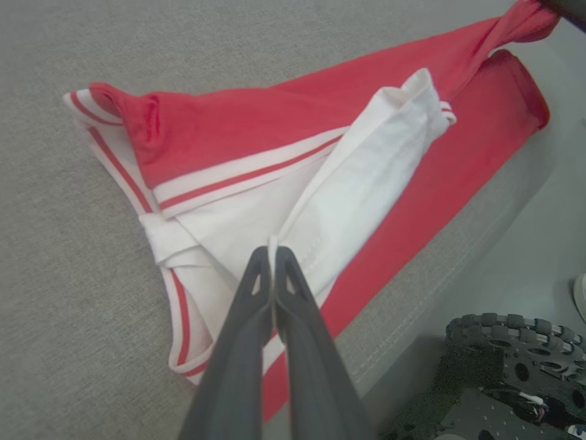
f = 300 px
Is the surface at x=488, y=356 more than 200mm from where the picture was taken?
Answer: yes
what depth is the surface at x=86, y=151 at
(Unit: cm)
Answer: It's 16.3cm away.
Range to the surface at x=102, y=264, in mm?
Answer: The surface at x=102, y=264 sits about 144mm away.
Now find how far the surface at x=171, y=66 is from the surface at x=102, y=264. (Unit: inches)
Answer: Roughly 5.7in in a straight line.
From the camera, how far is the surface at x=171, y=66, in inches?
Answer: Somewhere near 8.2in.
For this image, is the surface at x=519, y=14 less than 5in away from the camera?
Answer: no
